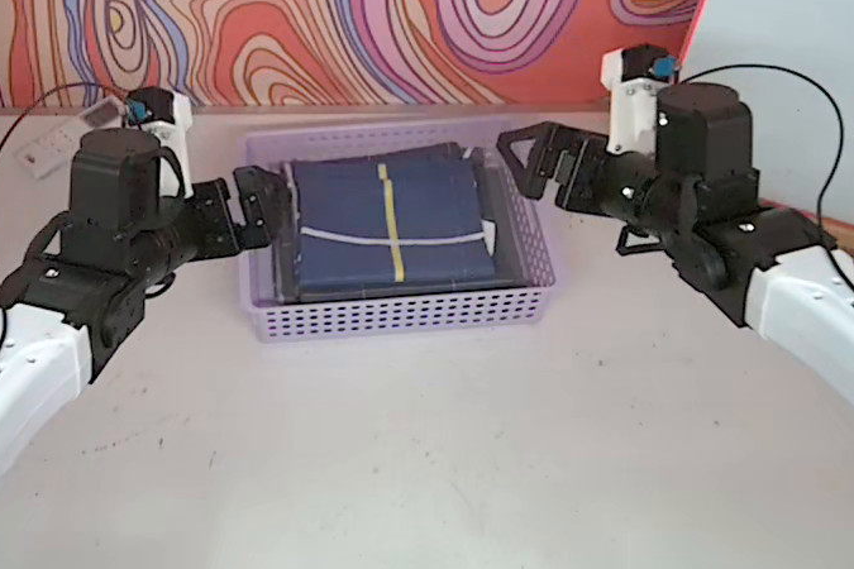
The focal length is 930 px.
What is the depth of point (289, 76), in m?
1.23
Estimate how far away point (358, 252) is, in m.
1.01
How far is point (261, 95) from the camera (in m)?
1.25
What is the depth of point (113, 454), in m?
0.93
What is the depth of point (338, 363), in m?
1.00
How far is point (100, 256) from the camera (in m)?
0.64
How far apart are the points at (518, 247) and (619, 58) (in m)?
0.34
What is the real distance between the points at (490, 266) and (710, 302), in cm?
36.2
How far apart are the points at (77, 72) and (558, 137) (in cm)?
70.1
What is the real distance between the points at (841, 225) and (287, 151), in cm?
64.1
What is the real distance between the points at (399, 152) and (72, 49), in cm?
44.3
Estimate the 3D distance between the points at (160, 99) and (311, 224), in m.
0.32
